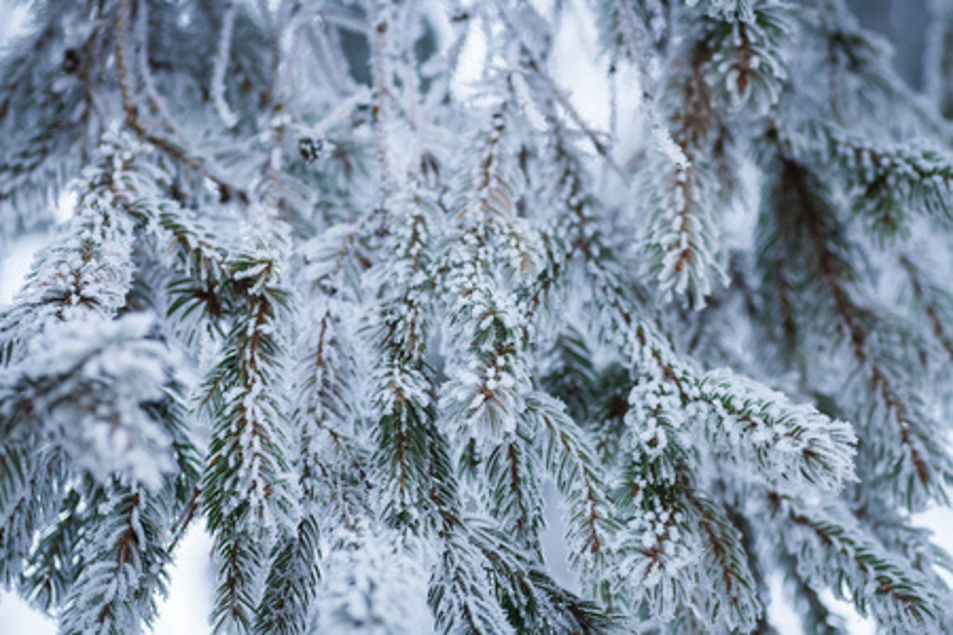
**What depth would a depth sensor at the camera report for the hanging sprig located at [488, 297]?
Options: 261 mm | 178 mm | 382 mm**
382 mm

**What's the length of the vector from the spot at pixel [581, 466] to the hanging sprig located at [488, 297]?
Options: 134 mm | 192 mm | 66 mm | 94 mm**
94 mm

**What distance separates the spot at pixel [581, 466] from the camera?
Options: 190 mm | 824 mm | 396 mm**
396 mm

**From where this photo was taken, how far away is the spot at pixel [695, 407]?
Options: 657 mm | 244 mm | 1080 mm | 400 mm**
400 mm

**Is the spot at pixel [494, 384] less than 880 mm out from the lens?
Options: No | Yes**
Yes

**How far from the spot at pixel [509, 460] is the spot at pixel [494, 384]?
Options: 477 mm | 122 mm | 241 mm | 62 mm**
62 mm

